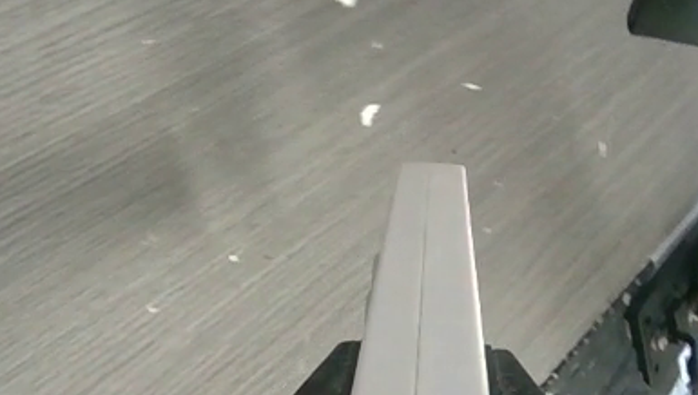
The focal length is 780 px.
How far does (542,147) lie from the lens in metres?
0.406

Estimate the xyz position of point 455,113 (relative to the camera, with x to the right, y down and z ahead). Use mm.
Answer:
(49, -38, 357)

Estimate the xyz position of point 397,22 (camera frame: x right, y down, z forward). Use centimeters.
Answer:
(2.1, -7.1, 32.8)

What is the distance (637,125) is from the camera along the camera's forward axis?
1.545 feet

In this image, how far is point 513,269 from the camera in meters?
0.398

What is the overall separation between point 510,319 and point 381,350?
0.297 metres

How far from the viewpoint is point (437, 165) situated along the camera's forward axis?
0.211 meters

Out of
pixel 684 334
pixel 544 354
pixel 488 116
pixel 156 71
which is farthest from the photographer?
pixel 684 334

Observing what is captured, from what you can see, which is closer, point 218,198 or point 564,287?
point 218,198

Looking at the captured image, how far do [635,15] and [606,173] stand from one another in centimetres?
21.9

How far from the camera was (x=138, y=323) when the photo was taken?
26.3cm

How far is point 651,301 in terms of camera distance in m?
0.490

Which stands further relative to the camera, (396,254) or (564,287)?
(564,287)

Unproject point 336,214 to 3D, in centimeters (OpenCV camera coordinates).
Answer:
(-0.4, 0.7, 31.5)

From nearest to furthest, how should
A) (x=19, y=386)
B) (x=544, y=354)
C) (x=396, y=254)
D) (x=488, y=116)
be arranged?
1. (x=396, y=254)
2. (x=19, y=386)
3. (x=488, y=116)
4. (x=544, y=354)

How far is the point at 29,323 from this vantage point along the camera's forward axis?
24.0cm

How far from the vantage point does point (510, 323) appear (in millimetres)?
402

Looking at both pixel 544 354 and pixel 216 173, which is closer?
pixel 216 173

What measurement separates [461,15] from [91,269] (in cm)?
19.5

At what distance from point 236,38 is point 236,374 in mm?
120

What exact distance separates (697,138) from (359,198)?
0.316 metres

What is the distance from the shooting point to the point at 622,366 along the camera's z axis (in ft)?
1.588

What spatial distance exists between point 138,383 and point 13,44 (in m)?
0.111
